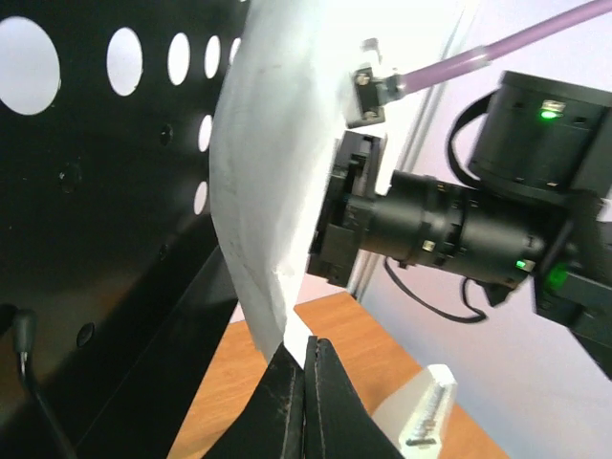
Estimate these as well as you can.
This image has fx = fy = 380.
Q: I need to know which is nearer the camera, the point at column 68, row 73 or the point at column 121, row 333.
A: the point at column 68, row 73
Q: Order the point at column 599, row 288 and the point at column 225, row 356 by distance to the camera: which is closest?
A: the point at column 599, row 288
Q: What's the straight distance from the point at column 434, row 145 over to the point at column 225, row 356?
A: 63.2 centimeters
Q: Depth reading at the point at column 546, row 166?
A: 19.5 centimeters
